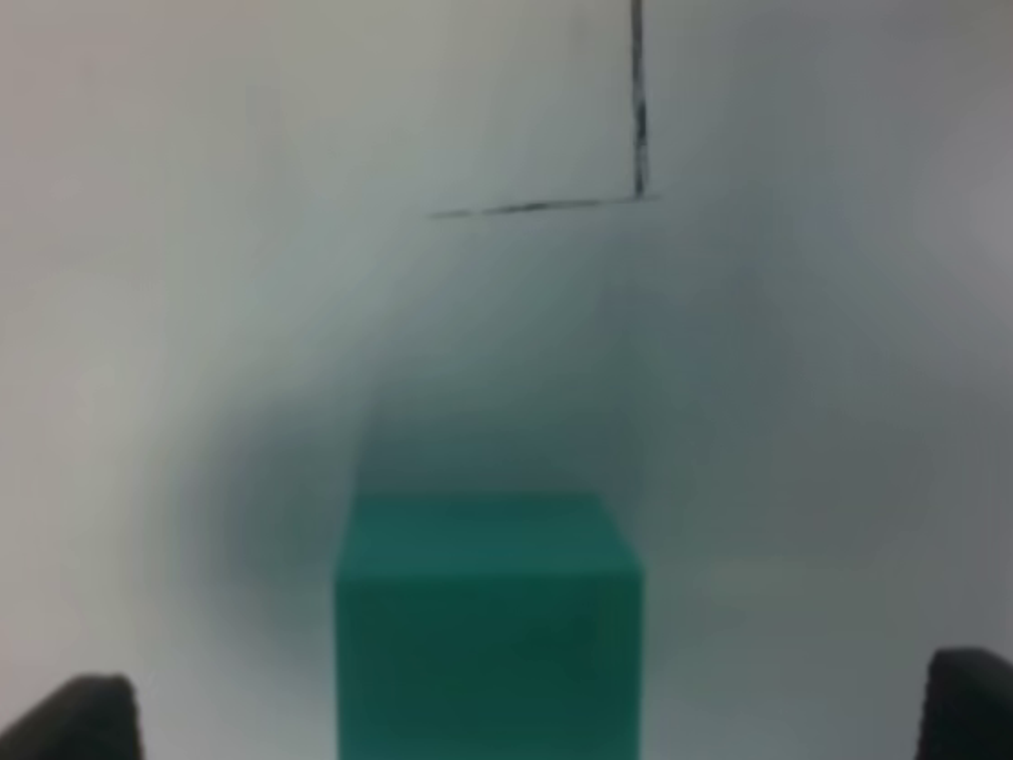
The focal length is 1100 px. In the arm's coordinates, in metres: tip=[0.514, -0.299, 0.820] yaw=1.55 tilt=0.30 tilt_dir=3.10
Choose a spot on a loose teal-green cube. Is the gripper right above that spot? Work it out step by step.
Loose teal-green cube: at (486, 673)
Where the gripper would land: (496, 661)
Error right in the picture ~ -0.002 m
Error up in the picture ~ -0.001 m
Picture right, in the arm's axes = (cos(yaw), sin(yaw)) = (cos(1.55), sin(1.55)) = (0.021, 1.000)
Picture up, in the arm's axes = (-sin(yaw), cos(yaw)) = (-1.000, 0.021)
Move = error right * picture right + error up * picture up = -0.002 * (0.021, 1.000) + (-0.001) * (-1.000, 0.021) = (0.001, -0.002) m
Target = tip + move = (0.514, -0.299) + (0.001, -0.002) = (0.515, -0.301) m
Distance to move = sqrt(0.001**2 + (-0.002)**2) = 0.002 m
Lined up (within 0.02 m)? 0.002 < 0.02, so yes
